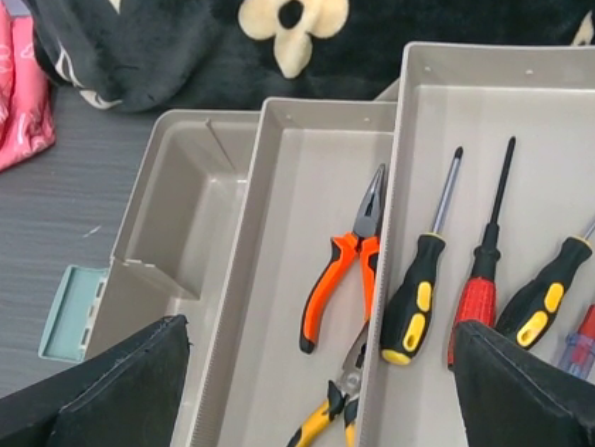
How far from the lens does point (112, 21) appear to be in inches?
21.99

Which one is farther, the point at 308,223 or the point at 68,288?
the point at 68,288

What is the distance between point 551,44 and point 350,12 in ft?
0.541

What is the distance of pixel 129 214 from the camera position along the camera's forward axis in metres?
0.531

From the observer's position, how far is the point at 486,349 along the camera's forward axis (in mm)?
115

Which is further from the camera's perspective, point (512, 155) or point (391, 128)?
point (391, 128)

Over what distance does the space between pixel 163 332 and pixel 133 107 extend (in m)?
0.582

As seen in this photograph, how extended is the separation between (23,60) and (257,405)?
58.1 centimetres

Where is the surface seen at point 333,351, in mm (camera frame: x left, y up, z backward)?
(-27, -94, -405)

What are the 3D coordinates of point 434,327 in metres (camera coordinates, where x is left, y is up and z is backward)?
(-0.083, -0.063, -0.331)

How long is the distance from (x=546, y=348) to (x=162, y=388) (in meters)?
0.257

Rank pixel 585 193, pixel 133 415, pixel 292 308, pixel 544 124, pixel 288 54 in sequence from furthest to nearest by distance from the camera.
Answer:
pixel 288 54, pixel 292 308, pixel 544 124, pixel 585 193, pixel 133 415

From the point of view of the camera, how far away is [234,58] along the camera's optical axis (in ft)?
1.767

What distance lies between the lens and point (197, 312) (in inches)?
22.98

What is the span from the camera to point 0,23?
0.756 metres

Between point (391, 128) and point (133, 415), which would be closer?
point (133, 415)

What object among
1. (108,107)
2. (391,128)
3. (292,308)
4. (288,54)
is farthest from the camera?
(108,107)

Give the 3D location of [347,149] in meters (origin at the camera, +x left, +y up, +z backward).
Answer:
(-0.044, 0.062, -0.480)

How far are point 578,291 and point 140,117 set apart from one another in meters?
0.571

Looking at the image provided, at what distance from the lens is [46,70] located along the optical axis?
732 millimetres

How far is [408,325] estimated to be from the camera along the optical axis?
1.030 feet

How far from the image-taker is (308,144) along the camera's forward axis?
0.492 metres

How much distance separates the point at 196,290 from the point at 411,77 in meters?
0.326
